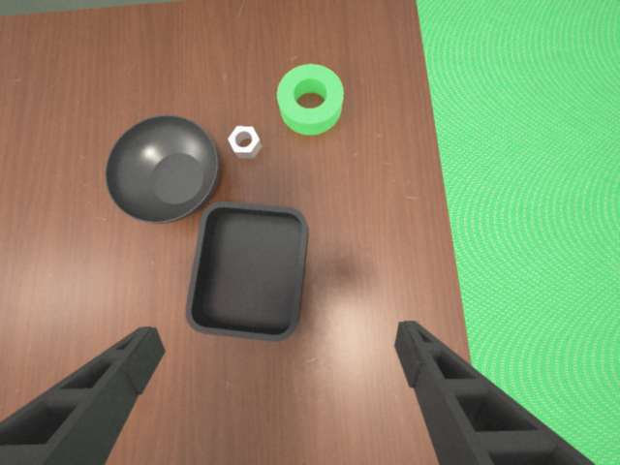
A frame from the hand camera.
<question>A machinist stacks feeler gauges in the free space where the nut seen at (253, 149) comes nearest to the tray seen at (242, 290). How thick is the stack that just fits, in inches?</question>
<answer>2.0</answer>
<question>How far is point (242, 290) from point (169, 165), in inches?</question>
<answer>5.6</answer>
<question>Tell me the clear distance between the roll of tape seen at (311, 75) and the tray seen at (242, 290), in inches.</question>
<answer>3.2</answer>
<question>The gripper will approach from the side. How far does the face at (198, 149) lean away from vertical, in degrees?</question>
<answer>59</answer>
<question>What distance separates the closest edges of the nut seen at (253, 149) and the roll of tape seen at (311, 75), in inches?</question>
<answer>1.2</answer>
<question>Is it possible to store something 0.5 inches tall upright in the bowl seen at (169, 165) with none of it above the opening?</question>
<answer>Yes.</answer>
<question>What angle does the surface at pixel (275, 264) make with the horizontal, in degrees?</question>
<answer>0</answer>
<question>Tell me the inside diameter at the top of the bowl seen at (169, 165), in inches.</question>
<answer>3.8</answer>
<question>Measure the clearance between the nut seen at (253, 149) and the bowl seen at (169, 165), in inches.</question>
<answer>0.6</answer>
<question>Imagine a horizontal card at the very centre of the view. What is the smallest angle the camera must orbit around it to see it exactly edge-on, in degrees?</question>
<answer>81</answer>
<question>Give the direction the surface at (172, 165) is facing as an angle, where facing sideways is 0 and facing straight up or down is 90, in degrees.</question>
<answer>90</answer>
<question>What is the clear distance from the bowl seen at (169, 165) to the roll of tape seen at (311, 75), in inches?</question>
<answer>2.7</answer>
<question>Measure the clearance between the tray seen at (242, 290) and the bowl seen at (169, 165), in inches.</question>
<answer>0.2</answer>
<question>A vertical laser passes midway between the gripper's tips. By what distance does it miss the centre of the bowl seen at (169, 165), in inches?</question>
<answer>6.6</answer>
